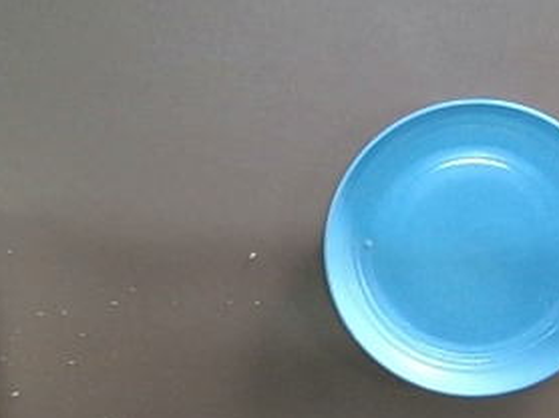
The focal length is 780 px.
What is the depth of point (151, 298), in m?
0.54
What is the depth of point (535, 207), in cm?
52.2
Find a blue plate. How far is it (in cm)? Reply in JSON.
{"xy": [473, 232], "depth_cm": 52.7}
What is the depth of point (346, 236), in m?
0.52
